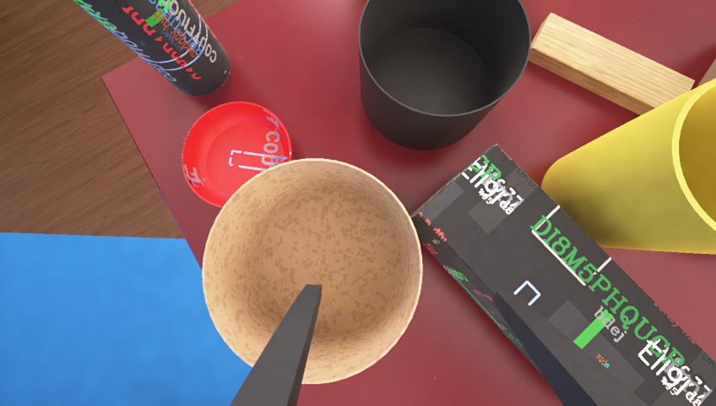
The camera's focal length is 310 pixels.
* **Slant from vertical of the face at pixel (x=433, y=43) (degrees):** 90°
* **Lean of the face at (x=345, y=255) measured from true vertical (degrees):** 90°
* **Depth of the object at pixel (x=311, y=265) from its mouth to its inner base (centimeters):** 8 centimetres
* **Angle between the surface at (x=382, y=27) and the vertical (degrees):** 0°
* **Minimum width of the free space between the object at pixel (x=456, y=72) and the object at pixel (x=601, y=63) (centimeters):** 4 centimetres
